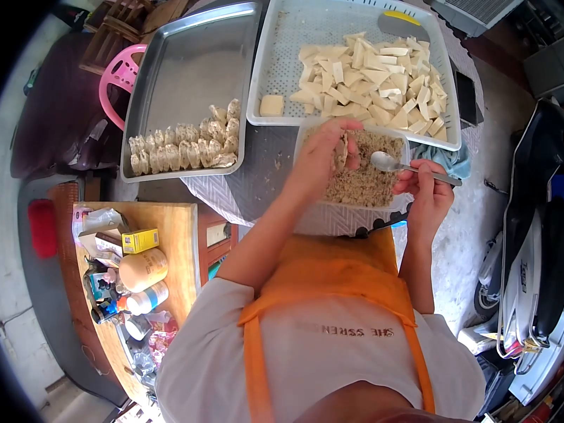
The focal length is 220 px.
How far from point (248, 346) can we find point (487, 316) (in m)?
1.43

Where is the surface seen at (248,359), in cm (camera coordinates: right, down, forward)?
(-3.5, 13.2, 16.2)

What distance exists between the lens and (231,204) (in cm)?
44.9

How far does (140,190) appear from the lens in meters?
1.24

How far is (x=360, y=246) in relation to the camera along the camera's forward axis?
419 millimetres

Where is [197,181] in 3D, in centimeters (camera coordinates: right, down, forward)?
(-18.7, -6.6, 45.0)

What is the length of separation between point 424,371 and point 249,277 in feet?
0.89

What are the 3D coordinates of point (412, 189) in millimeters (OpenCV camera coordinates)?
(200, -37, 291)

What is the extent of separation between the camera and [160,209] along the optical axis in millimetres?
619

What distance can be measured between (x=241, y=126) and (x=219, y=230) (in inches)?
24.30

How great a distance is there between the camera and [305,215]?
0.44m

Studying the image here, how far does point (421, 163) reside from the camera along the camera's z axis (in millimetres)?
247

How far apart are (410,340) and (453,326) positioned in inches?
61.14

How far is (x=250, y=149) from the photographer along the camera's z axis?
43.7cm

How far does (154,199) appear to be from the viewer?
123.6 cm

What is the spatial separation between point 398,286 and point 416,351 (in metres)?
0.11

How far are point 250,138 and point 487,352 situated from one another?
1.85 m

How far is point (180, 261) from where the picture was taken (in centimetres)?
61.3
